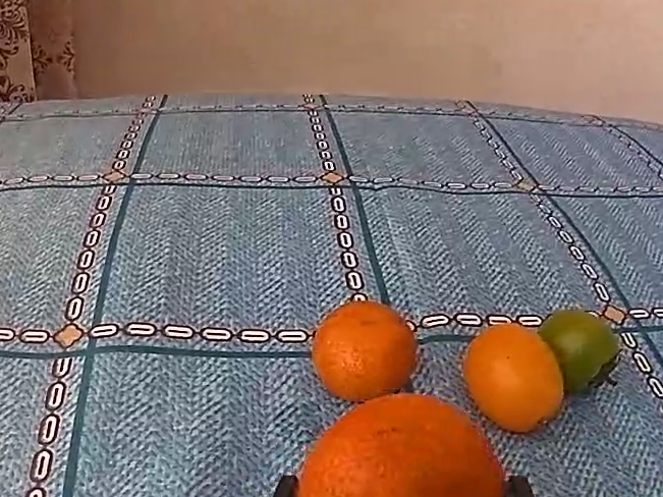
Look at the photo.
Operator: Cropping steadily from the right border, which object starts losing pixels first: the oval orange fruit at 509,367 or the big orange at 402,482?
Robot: the oval orange fruit
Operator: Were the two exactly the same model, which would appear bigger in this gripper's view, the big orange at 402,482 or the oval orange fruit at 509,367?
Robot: the big orange
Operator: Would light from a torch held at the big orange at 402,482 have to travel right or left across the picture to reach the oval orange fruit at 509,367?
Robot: right
